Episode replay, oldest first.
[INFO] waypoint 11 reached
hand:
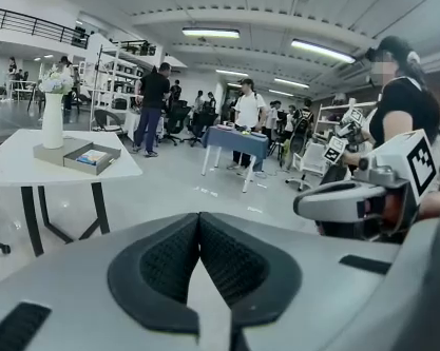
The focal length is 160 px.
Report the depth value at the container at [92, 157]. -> Depth: 0.57 m.
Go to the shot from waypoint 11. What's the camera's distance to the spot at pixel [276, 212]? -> The camera is 2.06 m from the spot at pixel [276, 212].
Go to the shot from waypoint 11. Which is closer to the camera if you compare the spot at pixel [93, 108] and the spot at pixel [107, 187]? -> Going with the spot at pixel [107, 187].
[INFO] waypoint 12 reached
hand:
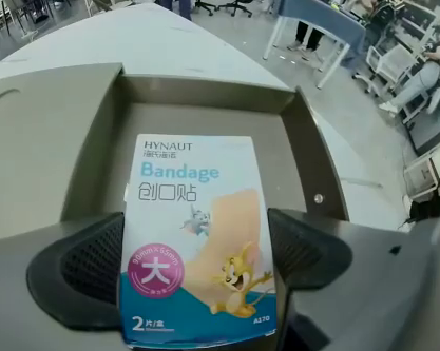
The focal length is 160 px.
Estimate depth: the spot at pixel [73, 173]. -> Maybe 0.06 m.
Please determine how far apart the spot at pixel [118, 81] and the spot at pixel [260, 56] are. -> Estimated: 1.98 m.
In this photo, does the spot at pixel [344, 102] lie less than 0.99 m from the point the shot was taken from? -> No
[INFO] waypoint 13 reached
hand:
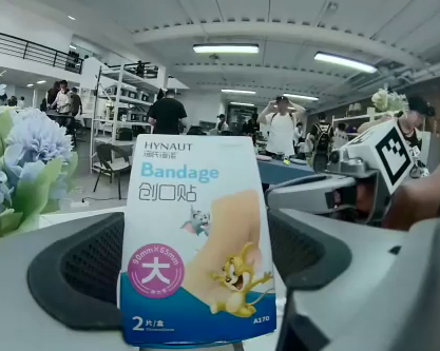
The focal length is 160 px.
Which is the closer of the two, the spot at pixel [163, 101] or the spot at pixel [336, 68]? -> The spot at pixel [163, 101] is closest.
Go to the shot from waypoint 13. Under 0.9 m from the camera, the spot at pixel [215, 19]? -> No
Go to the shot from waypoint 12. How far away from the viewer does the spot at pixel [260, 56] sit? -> The spot at pixel [260, 56] sits about 1.49 m away.
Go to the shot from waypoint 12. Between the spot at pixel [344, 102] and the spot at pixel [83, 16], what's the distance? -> Around 3.99 m.
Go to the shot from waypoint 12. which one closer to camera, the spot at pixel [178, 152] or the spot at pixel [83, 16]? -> That would be the spot at pixel [178, 152].
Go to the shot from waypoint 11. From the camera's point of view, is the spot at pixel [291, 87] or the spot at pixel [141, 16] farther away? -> The spot at pixel [291, 87].
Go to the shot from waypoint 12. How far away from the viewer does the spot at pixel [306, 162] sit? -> Roughly 0.14 m.
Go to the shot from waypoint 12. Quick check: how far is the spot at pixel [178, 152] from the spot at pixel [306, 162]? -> Just about 0.11 m.
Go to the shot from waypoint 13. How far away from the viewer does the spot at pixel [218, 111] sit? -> Roughly 4.87 m from the viewpoint.
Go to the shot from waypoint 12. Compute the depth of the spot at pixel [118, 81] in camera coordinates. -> It's roughly 0.10 m from the lens.
